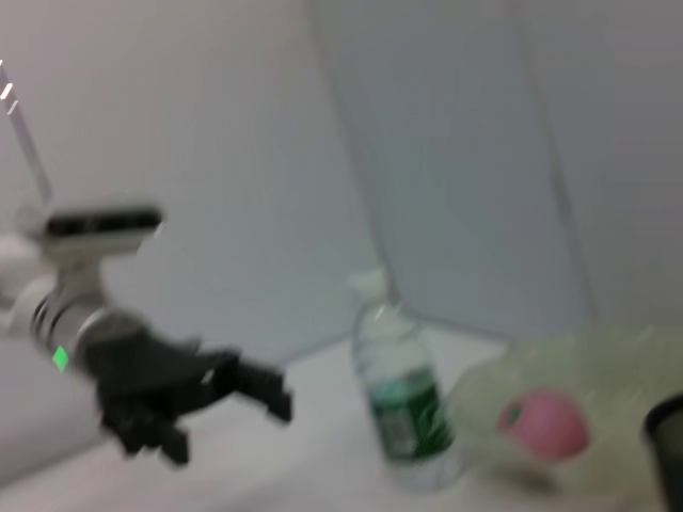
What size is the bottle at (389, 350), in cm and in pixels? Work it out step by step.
Physical size: about 17.5 cm
Edge pixels: (364, 273), (435, 489)
Size in the image = sqrt((435 - 364)^2 + (489 - 273)^2) = 227 px
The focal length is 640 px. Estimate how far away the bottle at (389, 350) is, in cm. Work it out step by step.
Distance = focal length * physical size / size in the image = 640 * 17.5 / 227 = 49.3 cm
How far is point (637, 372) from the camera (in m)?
0.541
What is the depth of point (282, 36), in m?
0.896
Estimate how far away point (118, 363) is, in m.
0.453
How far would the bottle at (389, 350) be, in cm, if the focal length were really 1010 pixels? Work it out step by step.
Distance = focal length * physical size / size in the image = 1010 * 17.5 / 227 = 77.9 cm
